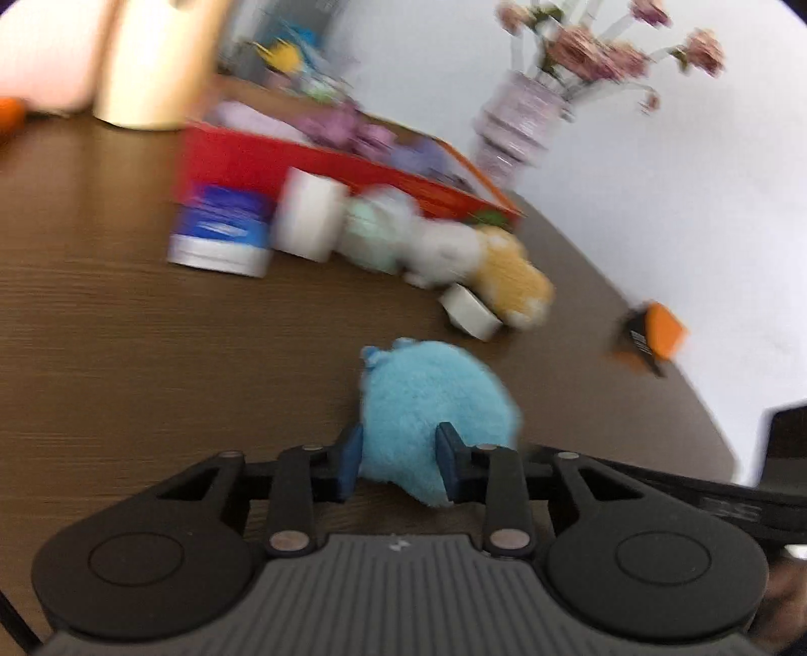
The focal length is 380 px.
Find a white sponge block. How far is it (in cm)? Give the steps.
Pixel: (472, 313)
Opposite edges: (455, 327), (481, 301)
Size in pixels = sqrt((481 - 455)^2 + (327 - 301)^2) = 37 px
True size: about 2.8 cm
Depth = focal length * true size / size in pixels = 380 * 2.8 / 37 = 28.8 cm
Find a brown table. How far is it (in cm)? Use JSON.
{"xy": [152, 353], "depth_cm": 15.6}
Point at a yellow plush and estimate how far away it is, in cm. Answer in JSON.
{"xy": [515, 278], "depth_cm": 29.5}
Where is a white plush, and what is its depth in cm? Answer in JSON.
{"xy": [444, 248], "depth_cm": 28.3}
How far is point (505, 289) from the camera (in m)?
0.296
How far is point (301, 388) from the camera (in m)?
0.185
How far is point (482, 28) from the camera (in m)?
0.916
